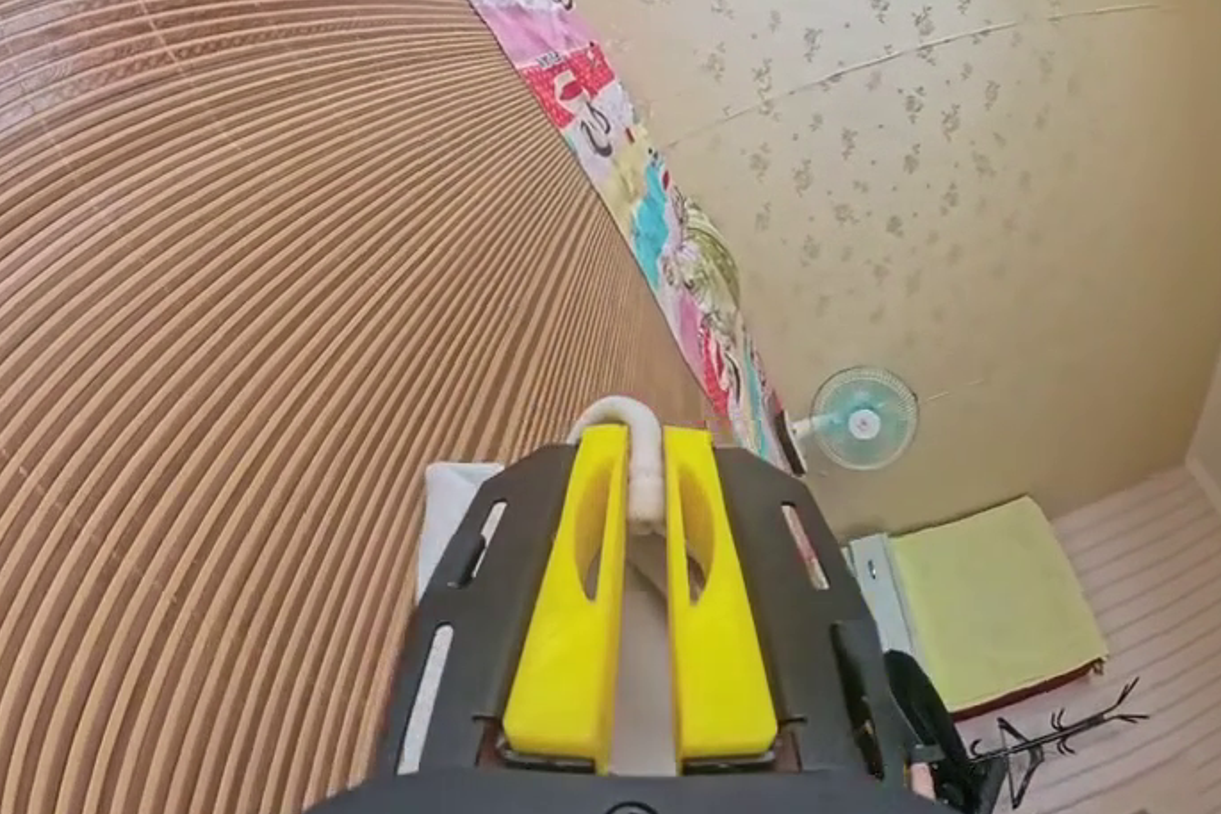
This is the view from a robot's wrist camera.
Would you mind estimating how wide the fan seen at (x=863, y=417) is (feet)? Number only. -> 1.3
Could you estimate how far the fan seen at (x=863, y=417) is from the camera (feet)? Number only. -> 5.7
